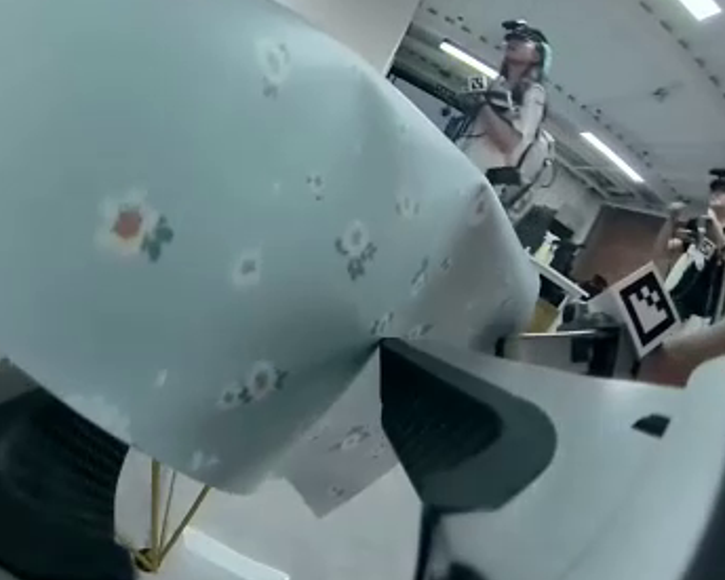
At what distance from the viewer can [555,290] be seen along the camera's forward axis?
3.159m

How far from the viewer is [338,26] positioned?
8.569ft

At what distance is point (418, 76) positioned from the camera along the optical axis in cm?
497.6

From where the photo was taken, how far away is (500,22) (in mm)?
2848
